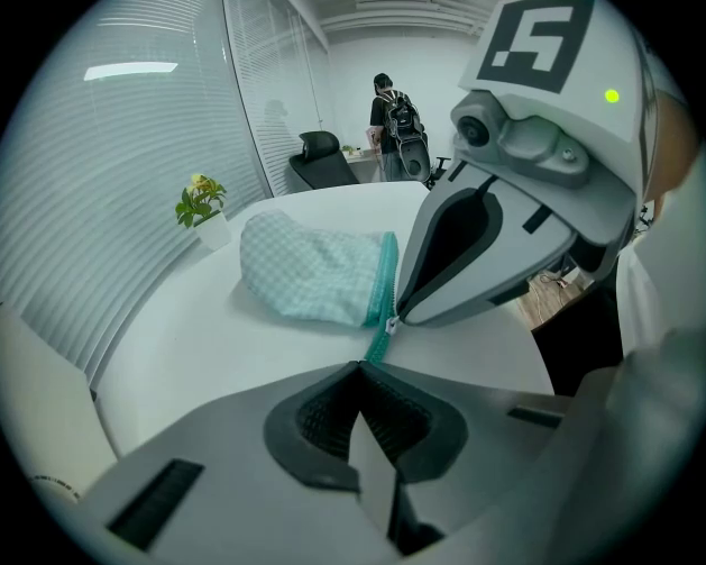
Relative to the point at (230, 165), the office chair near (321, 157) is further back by 44.0 centimetres.
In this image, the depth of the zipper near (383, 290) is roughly 14.2 centimetres.
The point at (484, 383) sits 9.1 centimetres from the camera.
